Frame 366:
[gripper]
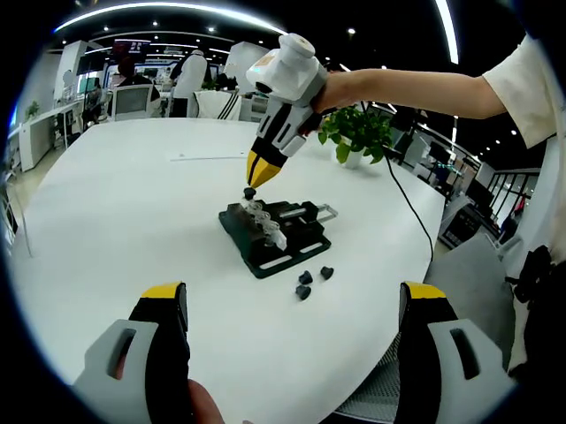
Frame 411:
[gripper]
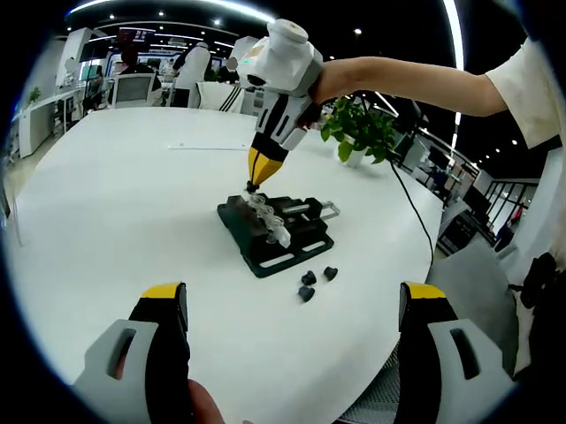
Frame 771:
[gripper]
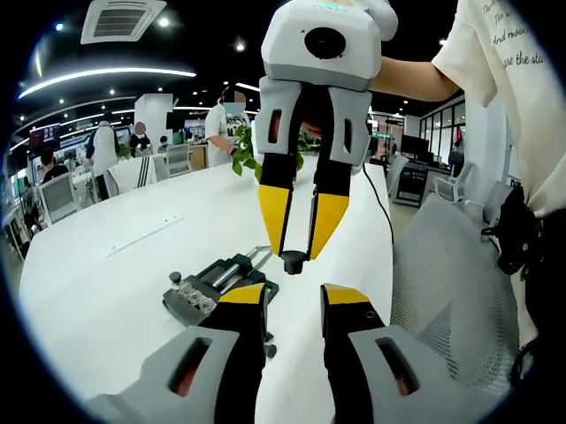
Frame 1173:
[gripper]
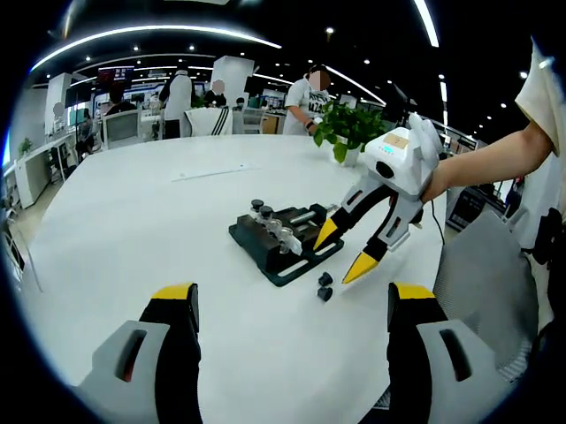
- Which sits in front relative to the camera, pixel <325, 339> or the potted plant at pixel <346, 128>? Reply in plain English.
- Pixel <325, 339> is closer to the camera.
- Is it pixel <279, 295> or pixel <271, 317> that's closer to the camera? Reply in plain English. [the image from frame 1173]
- pixel <271, 317>
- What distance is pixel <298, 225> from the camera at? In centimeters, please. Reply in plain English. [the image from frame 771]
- I'd say 50.2 cm.
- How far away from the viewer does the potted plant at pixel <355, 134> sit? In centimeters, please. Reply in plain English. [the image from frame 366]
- Looks like 70.3 cm.
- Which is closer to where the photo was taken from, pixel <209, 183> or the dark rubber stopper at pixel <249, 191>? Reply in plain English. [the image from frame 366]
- I'd say the dark rubber stopper at pixel <249, 191>.
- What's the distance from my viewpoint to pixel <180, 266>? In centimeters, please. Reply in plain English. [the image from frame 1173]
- Approximately 21.4 cm.
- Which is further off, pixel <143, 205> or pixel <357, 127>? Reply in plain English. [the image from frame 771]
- Pixel <143, 205> is the farther one.
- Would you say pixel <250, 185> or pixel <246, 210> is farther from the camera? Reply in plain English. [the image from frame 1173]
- Pixel <250, 185> is farther.
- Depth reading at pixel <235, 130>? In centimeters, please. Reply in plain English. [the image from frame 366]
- Pixel <235, 130> sits about 83.1 cm away.
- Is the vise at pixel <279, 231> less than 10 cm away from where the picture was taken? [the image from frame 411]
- no
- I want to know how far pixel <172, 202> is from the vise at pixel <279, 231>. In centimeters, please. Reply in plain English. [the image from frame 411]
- Estimated: 17.9 cm.
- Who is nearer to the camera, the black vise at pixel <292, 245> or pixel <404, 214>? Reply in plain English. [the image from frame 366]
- That would be the black vise at pixel <292, 245>.
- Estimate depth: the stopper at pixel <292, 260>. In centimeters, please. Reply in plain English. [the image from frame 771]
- Its depth is about 12.2 cm.
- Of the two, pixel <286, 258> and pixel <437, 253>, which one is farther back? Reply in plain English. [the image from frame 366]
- Pixel <437, 253> is farther.
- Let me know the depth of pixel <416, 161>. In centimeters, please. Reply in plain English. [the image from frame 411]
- Maybe 450.4 cm.
